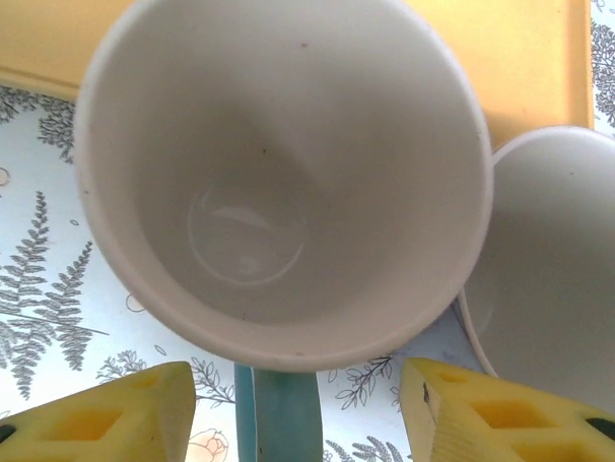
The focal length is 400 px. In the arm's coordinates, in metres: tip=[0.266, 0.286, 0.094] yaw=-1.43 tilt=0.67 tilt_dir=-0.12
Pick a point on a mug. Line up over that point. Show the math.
Mug: at (279, 178)
Spot straight below the gripper: (298, 379)
Offset right in the image ~ 0.004 m
Offset up in the image ~ 0.066 m
Image right, in the arm's axes = (cos(yaw), sin(yaw)) = (cos(-1.43), sin(-1.43)) = (0.140, -0.990)
Image up, in the arm's axes = (-sin(yaw), cos(yaw)) = (0.990, 0.140)
Move = offset right * image right + offset up * image up = 0.004 * (0.140, -0.990) + 0.066 * (0.990, 0.140) = (0.066, 0.005) m
New position = tip + move = (0.266, 0.286) + (0.066, 0.005) = (0.332, 0.291) m
Length of the move = sqrt(0.066**2 + 0.005**2) = 0.066 m
Lined up already (within 0.02 m)? 0.066 >= 0.02, so no
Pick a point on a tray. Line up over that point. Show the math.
Tray: at (514, 46)
Spot straight below the gripper: (298, 379)
Offset right in the image ~ 0.145 m
Offset up in the image ~ 0.162 m
Image right, in the arm's axes = (cos(yaw), sin(yaw)) = (cos(-1.43), sin(-1.43)) = (0.140, -0.990)
Image up, in the arm's axes = (-sin(yaw), cos(yaw)) = (0.990, 0.140)
Move = offset right * image right + offset up * image up = 0.145 * (0.140, -0.990) + 0.162 * (0.990, 0.140) = (0.181, -0.121) m
New position = tip + move = (0.266, 0.286) + (0.181, -0.121) = (0.447, 0.165) m
Length of the move = sqrt(0.181**2 + (-0.121)**2) = 0.218 m
Lined up already (within 0.02 m)? 0.218 >= 0.02, so no
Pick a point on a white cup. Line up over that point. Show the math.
White cup: at (553, 280)
Spot straight below the gripper: (298, 379)
Offset right in the image ~ 0.111 m
Offset up in the image ~ 0.026 m
Image right, in the arm's axes = (cos(yaw), sin(yaw)) = (cos(-1.43), sin(-1.43)) = (0.140, -0.990)
Image up, in the arm's axes = (-sin(yaw), cos(yaw)) = (0.990, 0.140)
Move = offset right * image right + offset up * image up = 0.111 * (0.140, -0.990) + 0.026 * (0.990, 0.140) = (0.041, -0.106) m
New position = tip + move = (0.266, 0.286) + (0.041, -0.106) = (0.307, 0.180) m
Length of the move = sqrt(0.041**2 + (-0.106)**2) = 0.114 m
Lined up already (within 0.02 m)? 0.114 >= 0.02, so no
